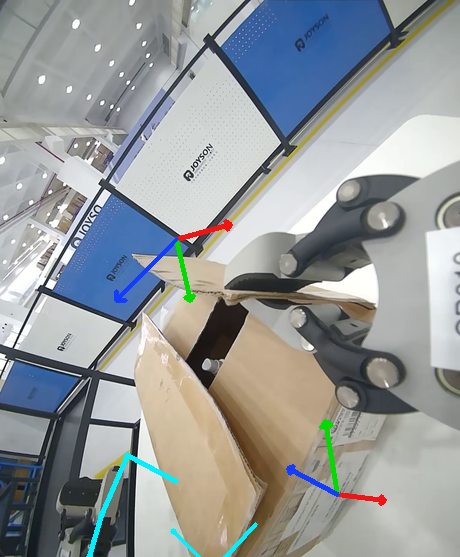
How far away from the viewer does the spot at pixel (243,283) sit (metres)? The spot at pixel (243,283) sits about 0.1 meters away.
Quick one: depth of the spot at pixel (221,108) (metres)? Roughly 1.8 meters.
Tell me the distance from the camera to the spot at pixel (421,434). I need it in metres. 0.2 meters or so.
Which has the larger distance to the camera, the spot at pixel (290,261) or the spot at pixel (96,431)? That's the spot at pixel (96,431).
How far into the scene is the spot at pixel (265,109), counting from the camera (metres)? The camera is 1.9 meters from the spot at pixel (265,109).
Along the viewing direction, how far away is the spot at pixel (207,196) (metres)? It's 2.2 meters away.
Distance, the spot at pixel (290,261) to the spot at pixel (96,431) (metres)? About 3.0 meters apart.
